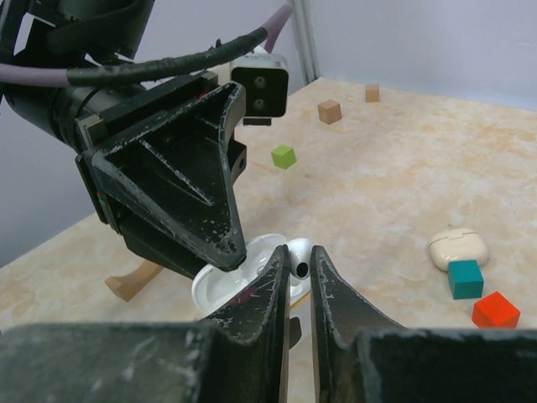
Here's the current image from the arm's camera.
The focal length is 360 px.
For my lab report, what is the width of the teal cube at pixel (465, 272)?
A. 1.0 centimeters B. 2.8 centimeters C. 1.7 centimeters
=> B
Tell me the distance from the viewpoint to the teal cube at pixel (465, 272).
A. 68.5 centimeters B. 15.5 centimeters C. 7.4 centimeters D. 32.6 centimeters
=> D
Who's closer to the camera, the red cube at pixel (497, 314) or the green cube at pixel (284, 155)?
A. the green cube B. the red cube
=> B
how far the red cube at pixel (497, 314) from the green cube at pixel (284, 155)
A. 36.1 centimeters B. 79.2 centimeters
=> A
